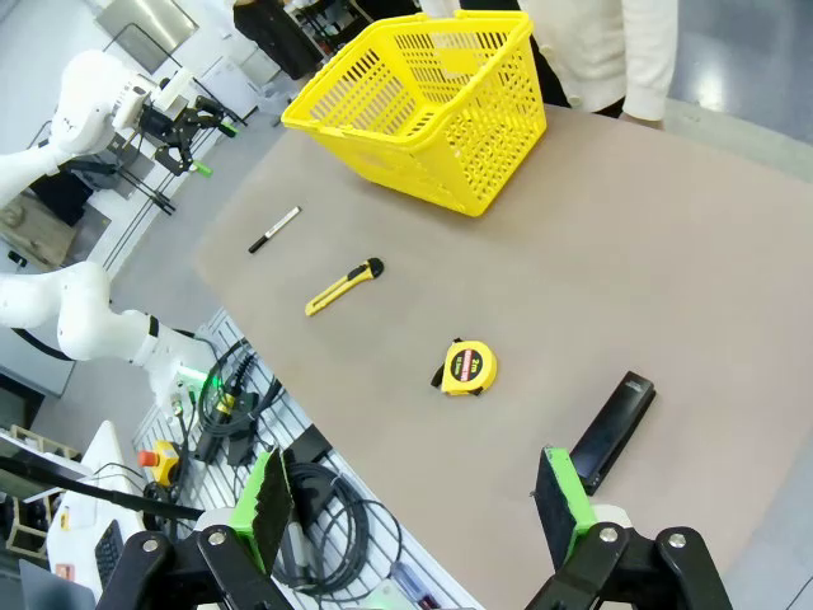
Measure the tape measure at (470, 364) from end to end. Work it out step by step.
Physical size ~ 6.4 cm
Endpoints: (455, 395), (482, 343)
Size in the image = sqrt((482 - 455)**2 + (395 - 343)**2) = 59 px
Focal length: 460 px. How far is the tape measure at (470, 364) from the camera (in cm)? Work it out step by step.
Distance from the camera = focal length * physical size / size in the image = 460 * 6.4 / 59 = 49.9 cm
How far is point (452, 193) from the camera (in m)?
0.566
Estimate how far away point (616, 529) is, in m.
0.090
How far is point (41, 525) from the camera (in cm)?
230.7
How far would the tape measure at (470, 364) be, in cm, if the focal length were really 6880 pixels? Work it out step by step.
Distance from the camera = focal length * physical size / size in the image = 6880 * 6.4 / 59 = 746.3 cm
